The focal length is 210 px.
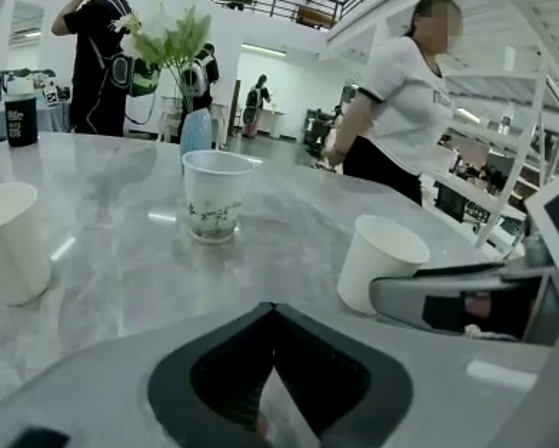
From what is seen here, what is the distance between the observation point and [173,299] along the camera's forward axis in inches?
6.33

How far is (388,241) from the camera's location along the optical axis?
19.0 cm

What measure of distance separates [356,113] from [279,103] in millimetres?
4678

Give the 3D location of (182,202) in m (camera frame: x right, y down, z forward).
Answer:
(-0.138, -0.029, 0.289)

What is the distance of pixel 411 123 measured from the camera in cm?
67.4

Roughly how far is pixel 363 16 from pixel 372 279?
4.071 m

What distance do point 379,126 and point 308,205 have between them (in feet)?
1.858

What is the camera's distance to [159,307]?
152mm

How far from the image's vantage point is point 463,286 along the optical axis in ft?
0.323

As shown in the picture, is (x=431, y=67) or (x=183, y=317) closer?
(x=183, y=317)

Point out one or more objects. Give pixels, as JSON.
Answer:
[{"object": "clear cup", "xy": [213, 193]}]

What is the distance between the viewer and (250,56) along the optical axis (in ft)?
13.355

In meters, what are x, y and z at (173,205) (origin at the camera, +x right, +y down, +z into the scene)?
(-0.145, -0.023, 0.278)

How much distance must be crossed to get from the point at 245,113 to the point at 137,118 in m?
2.358

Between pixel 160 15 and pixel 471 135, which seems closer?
pixel 160 15

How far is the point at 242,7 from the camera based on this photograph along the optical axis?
10.604 ft

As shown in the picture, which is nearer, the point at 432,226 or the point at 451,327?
the point at 451,327

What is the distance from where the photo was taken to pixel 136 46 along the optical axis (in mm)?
232
